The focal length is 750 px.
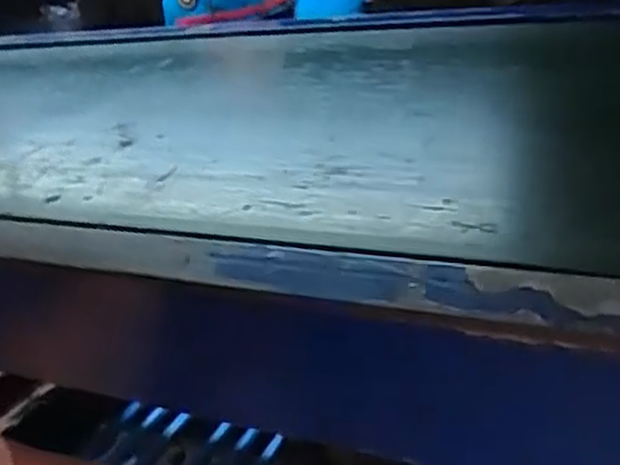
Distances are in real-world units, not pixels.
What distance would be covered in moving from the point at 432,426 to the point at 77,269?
18.1cm

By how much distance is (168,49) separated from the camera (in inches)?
30.60

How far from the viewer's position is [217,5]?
52.18 inches

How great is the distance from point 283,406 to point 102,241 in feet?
0.410

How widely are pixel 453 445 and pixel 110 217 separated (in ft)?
0.714

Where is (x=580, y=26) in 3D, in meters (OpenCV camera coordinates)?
(0.227, -0.172, 0.599)

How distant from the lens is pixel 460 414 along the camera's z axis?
0.299 meters

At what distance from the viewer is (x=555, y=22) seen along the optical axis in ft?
2.033

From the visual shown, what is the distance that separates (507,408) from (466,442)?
27 mm

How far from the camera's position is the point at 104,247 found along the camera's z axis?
382mm

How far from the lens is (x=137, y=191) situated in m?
0.452

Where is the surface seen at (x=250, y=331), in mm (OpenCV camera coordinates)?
(-25, 43, 336)

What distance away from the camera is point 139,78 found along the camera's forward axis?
2.350ft

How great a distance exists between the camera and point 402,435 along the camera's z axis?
1.042 feet

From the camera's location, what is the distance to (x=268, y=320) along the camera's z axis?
0.328 m

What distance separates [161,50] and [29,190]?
343 millimetres

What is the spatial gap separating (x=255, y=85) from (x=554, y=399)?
43.4cm

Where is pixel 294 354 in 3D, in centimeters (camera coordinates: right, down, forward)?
(-0.6, 5.2, 32.8)
